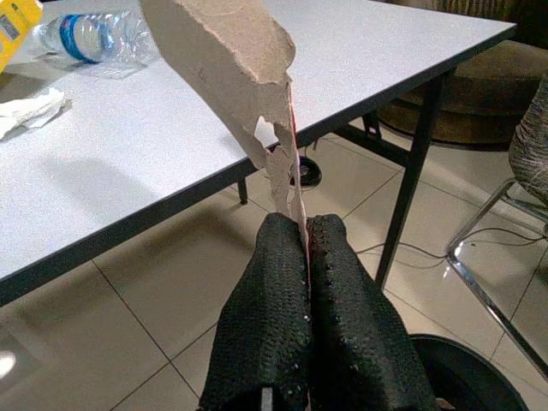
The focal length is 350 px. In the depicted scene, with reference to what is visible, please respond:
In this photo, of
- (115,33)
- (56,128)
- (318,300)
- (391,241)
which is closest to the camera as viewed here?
(318,300)

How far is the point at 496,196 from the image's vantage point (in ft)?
2.850

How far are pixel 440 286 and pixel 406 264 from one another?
0.112 meters

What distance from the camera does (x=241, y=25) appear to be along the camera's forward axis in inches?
4.16

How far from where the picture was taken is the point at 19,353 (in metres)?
0.879

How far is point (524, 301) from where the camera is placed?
0.956 m

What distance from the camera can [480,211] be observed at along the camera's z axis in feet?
3.021

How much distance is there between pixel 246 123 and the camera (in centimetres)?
11.6

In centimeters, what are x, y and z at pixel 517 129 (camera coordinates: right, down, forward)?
(53.1, -16.4, 76.7)

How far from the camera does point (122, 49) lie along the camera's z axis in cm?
36.4

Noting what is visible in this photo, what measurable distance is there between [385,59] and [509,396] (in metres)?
0.554

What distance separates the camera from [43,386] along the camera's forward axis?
2.685 ft

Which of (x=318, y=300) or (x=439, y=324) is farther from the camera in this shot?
(x=439, y=324)

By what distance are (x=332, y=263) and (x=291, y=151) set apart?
0.041 m

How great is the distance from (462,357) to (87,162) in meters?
0.651

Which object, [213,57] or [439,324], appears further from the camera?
[439,324]

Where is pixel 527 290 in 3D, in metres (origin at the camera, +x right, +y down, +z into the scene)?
(0.706, 0.245, 0.984)

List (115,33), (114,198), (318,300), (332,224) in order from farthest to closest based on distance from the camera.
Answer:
(115,33)
(114,198)
(332,224)
(318,300)

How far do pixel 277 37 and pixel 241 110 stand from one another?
0.024 m

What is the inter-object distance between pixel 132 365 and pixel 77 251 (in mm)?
799

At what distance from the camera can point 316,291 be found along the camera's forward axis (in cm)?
6.9

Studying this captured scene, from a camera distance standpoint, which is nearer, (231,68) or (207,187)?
(231,68)

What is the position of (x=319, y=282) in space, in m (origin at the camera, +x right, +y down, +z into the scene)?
(0.009, 0.016, 0.070)
